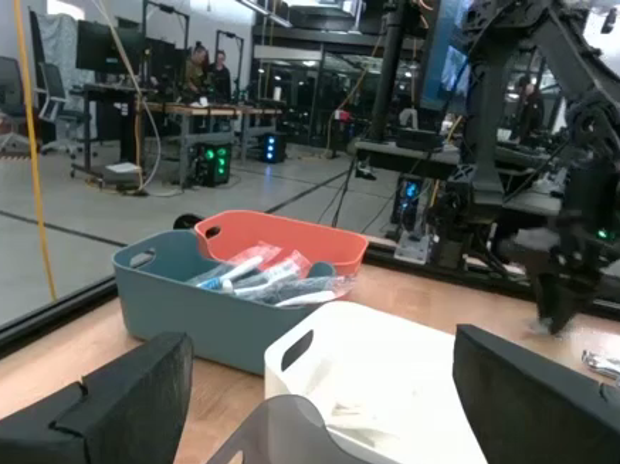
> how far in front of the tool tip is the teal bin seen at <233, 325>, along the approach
0.253 m
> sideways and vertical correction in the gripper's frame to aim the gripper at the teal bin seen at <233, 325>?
0.050 m left and 0.130 m down
